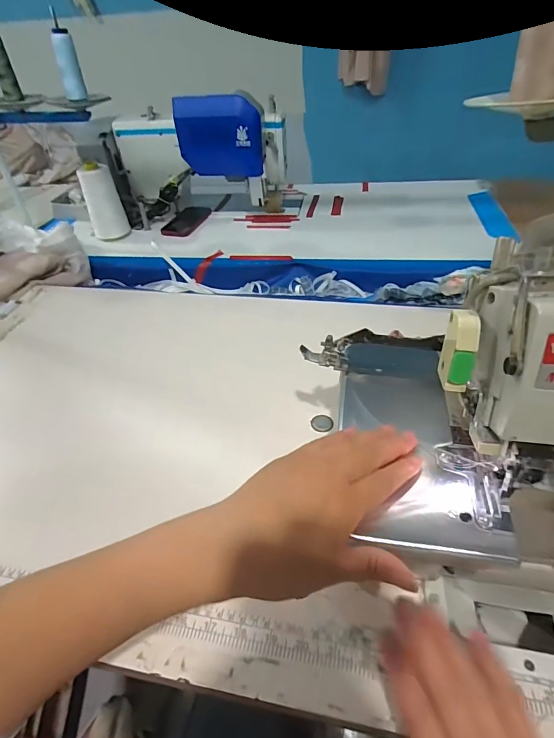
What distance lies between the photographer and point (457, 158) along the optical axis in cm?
238.8

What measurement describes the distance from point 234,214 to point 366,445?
3.158 ft

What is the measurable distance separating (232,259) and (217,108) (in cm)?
31.5

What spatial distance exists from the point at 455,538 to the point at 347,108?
104.51 inches

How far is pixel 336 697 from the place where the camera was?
0.292 meters

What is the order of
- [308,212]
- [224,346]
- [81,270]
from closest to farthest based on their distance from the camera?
[224,346] < [81,270] < [308,212]

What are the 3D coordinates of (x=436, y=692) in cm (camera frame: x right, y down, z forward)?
(9.6, 19.6, 24.5)

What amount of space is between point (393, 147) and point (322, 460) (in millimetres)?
2640

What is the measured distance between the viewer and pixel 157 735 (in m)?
0.818

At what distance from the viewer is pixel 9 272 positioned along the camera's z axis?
806mm

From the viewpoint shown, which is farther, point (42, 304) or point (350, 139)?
point (350, 139)

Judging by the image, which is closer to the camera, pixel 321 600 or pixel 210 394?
pixel 321 600

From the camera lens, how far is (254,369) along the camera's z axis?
2.809ft

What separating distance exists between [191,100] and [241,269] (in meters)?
0.367

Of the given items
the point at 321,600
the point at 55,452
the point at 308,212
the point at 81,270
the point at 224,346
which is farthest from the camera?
the point at 308,212

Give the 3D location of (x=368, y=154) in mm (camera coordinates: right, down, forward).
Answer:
(563, -1326, 2495)

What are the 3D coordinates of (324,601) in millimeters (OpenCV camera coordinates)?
(40, 196, 341)

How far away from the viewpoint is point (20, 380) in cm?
64.8

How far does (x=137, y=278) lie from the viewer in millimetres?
986

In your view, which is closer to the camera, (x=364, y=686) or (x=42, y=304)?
(x=364, y=686)

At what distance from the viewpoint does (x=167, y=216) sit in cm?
112.3

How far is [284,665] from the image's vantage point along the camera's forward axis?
0.308m

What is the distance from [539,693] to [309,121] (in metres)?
2.793
